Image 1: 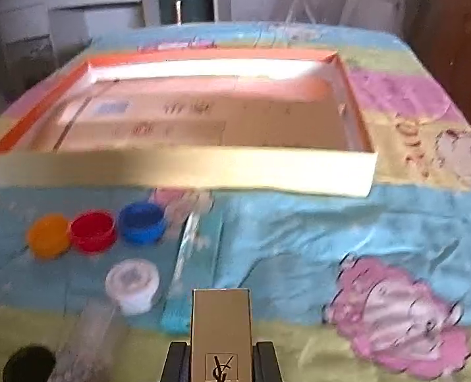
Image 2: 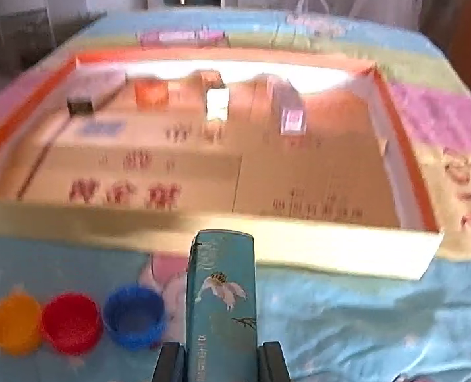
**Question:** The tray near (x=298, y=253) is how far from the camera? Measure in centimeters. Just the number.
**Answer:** 20.4

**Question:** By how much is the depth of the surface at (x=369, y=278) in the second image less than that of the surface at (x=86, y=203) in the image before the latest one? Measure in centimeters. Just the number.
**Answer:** 7.5

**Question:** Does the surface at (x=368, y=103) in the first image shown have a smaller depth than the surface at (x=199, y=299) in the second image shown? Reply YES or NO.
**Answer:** NO.

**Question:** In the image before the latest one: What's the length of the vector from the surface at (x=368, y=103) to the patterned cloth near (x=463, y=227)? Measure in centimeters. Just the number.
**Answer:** 19.4

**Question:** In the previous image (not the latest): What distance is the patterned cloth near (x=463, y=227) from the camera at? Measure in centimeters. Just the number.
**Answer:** 24.8

